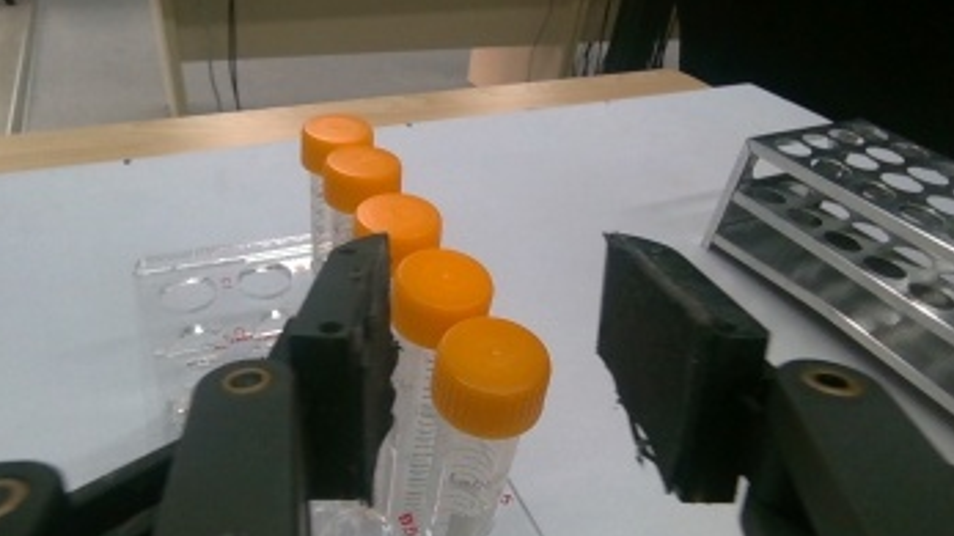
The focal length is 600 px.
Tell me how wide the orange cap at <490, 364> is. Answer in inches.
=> Roughly 0.7 in
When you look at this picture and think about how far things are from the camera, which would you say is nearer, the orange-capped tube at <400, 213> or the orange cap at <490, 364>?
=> The orange cap
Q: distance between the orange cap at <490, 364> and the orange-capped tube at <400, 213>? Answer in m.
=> Roughly 0.049 m
